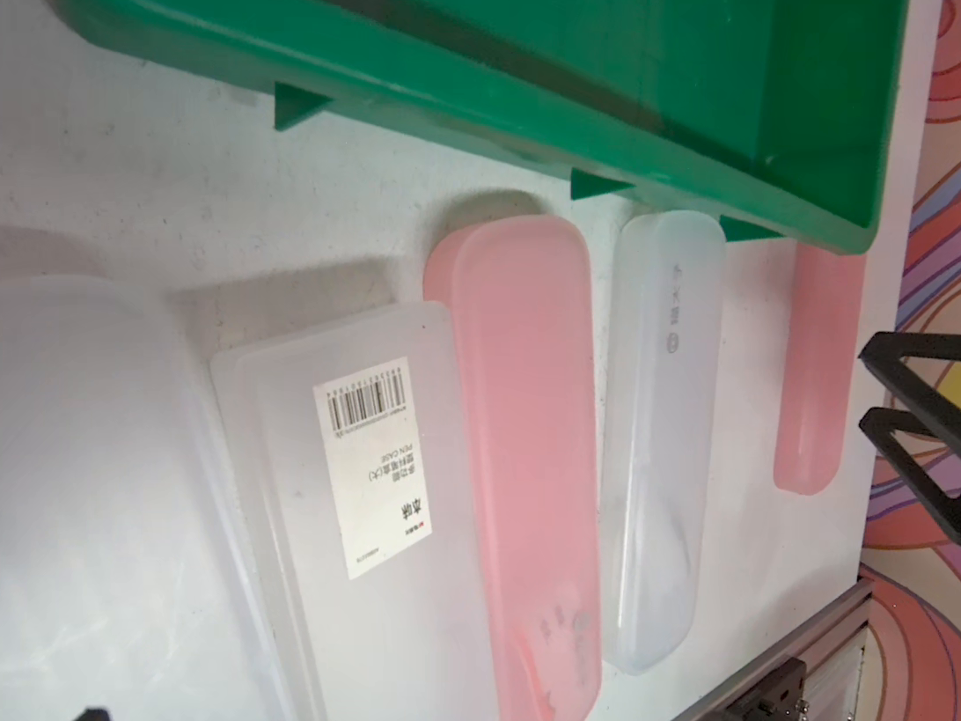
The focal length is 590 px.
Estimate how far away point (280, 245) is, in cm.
17.0
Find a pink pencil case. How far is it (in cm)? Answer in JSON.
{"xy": [505, 271], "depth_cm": 20.6}
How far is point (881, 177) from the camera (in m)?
0.292
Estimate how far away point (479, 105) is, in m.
0.129
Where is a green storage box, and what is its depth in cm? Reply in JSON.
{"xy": [646, 43], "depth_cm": 25.8}
